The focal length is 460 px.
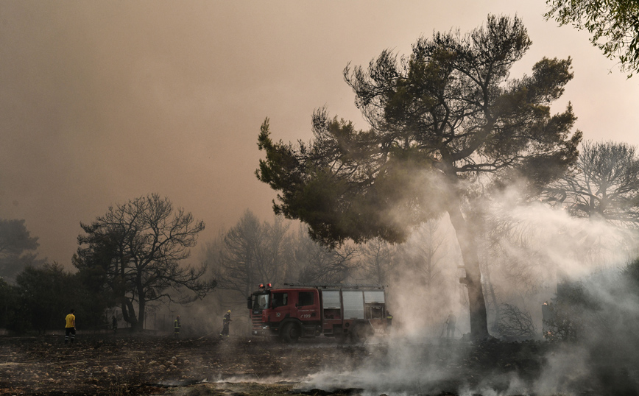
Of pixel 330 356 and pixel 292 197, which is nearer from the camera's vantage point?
pixel 330 356

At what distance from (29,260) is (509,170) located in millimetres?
71301

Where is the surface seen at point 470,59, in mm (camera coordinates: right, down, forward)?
(6418, -5885, 19469)

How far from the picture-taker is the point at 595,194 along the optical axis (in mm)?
27844

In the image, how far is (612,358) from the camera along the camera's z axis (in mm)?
9711

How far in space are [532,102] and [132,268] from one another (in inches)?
1334

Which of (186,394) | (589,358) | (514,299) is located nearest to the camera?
(186,394)

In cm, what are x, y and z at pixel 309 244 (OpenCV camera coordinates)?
(-123, 577, 5638)

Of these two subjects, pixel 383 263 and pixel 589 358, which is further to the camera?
pixel 383 263

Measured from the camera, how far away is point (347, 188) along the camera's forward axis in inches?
774

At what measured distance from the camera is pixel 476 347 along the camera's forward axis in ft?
50.4

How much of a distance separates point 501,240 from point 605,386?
49.1 feet

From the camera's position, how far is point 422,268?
153ft

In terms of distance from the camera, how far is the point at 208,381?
9.95 m

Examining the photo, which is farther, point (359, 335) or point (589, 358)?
point (359, 335)

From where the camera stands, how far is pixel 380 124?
2120 centimetres

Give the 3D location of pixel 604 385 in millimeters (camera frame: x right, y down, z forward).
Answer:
(5261, 3455, 8422)

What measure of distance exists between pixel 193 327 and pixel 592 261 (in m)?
44.2

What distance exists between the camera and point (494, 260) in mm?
33469

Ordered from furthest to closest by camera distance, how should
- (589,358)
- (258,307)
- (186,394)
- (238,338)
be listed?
1. (238,338)
2. (258,307)
3. (589,358)
4. (186,394)

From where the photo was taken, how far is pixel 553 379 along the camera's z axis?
359 inches

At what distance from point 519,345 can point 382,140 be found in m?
10.2

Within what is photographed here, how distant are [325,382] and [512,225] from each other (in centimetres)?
1610
